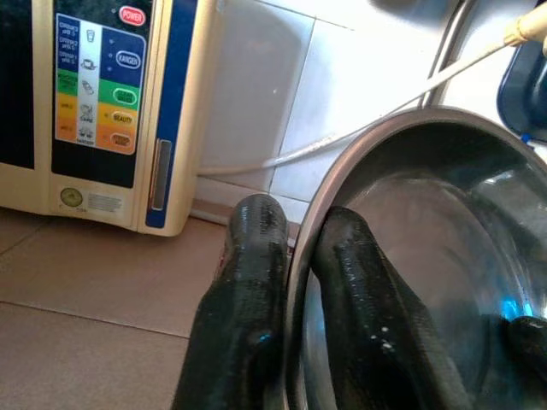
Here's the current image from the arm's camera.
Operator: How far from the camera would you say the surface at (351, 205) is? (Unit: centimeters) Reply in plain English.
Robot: The camera sees the surface at (351, 205) at a depth of 12.9 centimeters.
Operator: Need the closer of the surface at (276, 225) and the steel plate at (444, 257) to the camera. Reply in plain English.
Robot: Measured from the camera, the closer of the surface at (276, 225) and the steel plate at (444, 257) is the surface at (276, 225).
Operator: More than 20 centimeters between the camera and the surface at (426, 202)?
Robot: Nope.
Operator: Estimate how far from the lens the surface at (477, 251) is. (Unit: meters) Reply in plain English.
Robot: The surface at (477, 251) sits 0.162 meters from the camera.
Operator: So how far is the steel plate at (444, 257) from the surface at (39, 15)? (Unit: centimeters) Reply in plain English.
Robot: Straight-line distance, the steel plate at (444, 257) to the surface at (39, 15): 32.8 centimeters.
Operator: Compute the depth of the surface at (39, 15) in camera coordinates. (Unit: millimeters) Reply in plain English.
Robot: The surface at (39, 15) has a depth from the camera of 263 millimeters.
